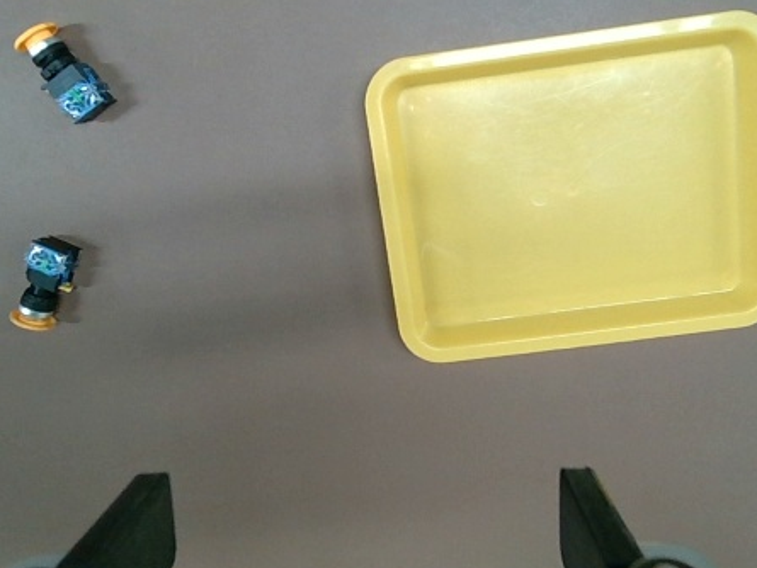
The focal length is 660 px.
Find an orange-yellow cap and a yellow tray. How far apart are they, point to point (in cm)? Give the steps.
Orange-yellow cap: at (41, 31), depth ≈ 53.2 cm
Yellow tray: at (579, 187), depth ≈ 57.1 cm
Offset in the image plane ≈ 46.4 cm
Depth offset = 57.1 - 53.2 = 3.9 cm
Total distance = √(offset in the image plane² + depth offset²) = √(46.4² + 3.9²) = 46.6 cm
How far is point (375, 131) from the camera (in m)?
0.54
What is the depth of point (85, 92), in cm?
54.4
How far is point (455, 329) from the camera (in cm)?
59.9
